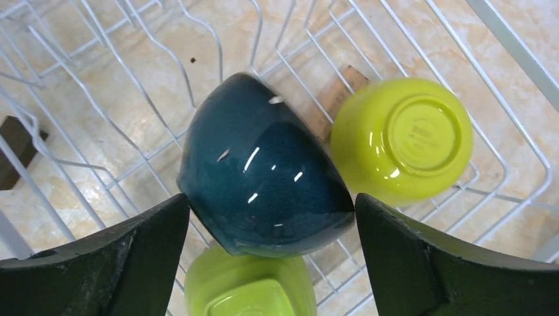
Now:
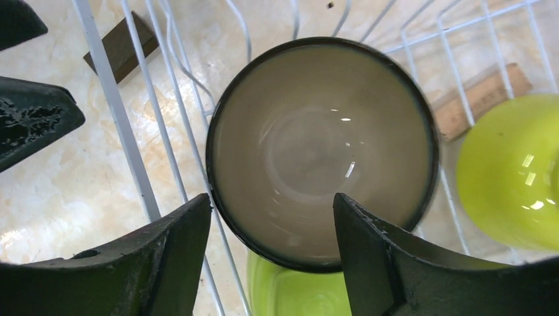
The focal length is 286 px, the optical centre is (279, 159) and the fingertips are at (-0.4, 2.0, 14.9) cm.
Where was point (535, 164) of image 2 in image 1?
[375, 138]
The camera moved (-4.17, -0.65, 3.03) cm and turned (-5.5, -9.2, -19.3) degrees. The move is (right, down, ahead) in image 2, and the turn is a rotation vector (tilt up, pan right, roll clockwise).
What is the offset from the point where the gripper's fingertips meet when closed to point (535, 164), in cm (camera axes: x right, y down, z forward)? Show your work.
Match in image 1: (375, 138)
Lens distortion: small
With the camera's turn undone = (375, 138) rotated by (5.5, 9.2, 19.3) degrees = (436, 152)
Disparity in x = 436 − 535 = -99 px
Pixels from centre = 436 − 279 = 157 px
Depth = (focal length × move right − pixels from centre × move ahead) / disparity = (286 × (-4.17) − 157 × 3.03) / (-99) = (-1192.62 − 475.71) / (-99) = -1668.33 / (-99) = 16.9 cm
Right of the camera ≈ 15.4 cm
Down from the camera ≈ 0.3 cm
Offset = (right, down, depth) − fingertips = (15.4, 0.3, 16.9) − (-0.4, 2.0, 14.9) = (15.8, -1.7, 2.0) cm
Would the fingertips close on that exact spot? no
